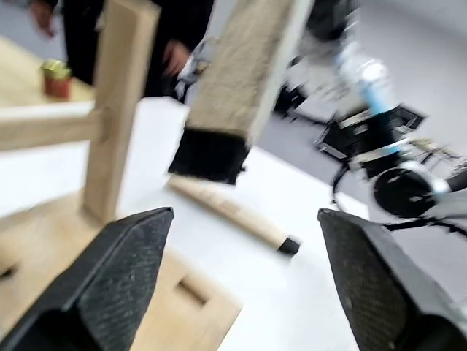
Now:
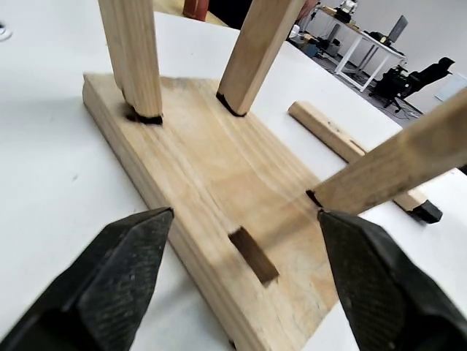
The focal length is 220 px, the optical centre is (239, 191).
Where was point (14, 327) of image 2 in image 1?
on the gripper
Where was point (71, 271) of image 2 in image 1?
on the gripper
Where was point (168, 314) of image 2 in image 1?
out of view
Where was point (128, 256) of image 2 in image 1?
on the gripper
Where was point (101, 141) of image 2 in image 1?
out of view
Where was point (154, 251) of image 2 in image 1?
on the gripper
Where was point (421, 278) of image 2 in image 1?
on the gripper
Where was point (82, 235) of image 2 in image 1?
out of view
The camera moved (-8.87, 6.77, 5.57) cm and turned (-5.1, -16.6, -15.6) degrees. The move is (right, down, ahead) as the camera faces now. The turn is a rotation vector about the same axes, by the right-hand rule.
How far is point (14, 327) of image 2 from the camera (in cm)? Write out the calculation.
In image 1: it moves with the camera, so can't triangulate
Estimated depth ≈ 4.5 cm
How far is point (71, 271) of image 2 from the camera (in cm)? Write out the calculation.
In image 1: it moves with the camera, so can't triangulate
Estimated depth ≈ 5.4 cm
